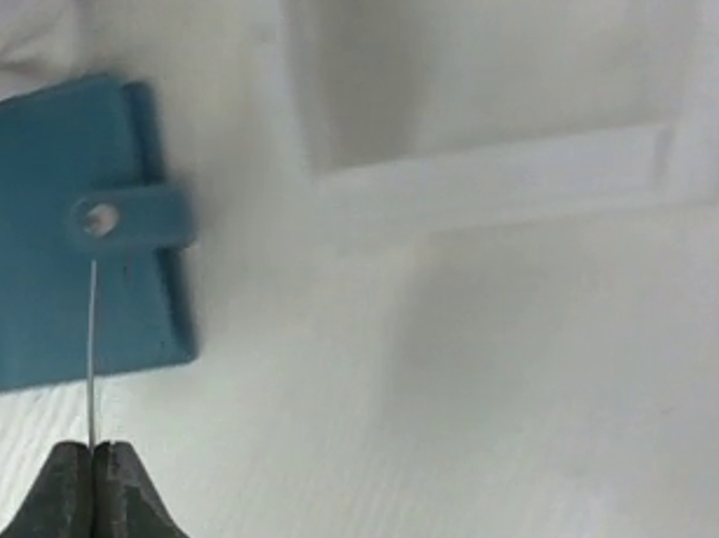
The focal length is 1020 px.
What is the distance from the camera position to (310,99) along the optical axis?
12.13 inches

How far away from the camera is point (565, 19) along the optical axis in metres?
0.36

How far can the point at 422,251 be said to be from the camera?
35.7 cm

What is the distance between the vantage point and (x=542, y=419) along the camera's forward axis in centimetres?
35.2

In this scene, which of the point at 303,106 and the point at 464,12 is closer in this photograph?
the point at 303,106

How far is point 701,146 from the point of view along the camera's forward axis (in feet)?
1.01

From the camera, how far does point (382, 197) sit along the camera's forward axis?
0.32 meters

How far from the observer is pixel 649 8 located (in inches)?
14.00

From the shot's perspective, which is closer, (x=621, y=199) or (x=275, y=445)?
(x=621, y=199)

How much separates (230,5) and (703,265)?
0.18 meters

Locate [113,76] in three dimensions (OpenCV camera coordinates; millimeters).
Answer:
(-87, -69, 354)

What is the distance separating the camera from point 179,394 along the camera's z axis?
1.185 ft

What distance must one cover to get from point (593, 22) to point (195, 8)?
13.1cm

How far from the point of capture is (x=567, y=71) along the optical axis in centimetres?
35.6

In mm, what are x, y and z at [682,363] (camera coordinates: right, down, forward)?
(97, 31, 350)

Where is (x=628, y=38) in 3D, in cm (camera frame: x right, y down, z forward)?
(8.1, -7.2, 35.6)

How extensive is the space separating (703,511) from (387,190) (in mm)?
143

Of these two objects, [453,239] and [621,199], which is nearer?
[621,199]

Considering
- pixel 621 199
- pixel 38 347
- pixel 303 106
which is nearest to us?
pixel 303 106

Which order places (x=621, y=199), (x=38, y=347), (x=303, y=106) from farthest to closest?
1. (x=38, y=347)
2. (x=621, y=199)
3. (x=303, y=106)

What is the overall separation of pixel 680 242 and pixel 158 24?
0.619 feet

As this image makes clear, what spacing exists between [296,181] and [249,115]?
6.4 cm

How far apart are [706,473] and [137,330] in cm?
18.7
